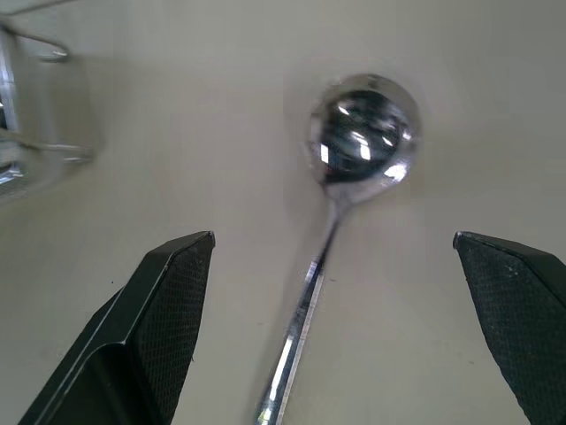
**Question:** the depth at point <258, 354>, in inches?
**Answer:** I'd say 5.4 in.

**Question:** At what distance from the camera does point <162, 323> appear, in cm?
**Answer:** Close to 6.7 cm.

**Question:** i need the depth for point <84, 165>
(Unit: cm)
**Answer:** Around 16.5 cm.

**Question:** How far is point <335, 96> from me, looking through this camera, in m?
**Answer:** Maybe 0.142 m.

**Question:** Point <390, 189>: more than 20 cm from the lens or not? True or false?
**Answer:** false

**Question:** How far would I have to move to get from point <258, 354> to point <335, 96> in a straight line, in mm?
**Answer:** 108 mm

